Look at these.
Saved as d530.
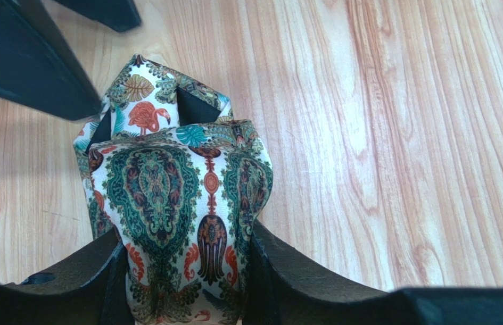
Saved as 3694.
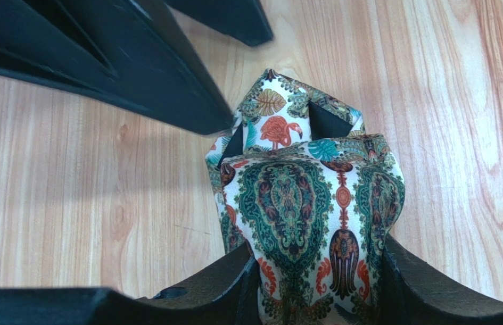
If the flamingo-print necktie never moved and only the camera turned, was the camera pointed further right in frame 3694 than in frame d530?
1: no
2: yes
1

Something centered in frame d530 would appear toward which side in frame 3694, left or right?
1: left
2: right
2

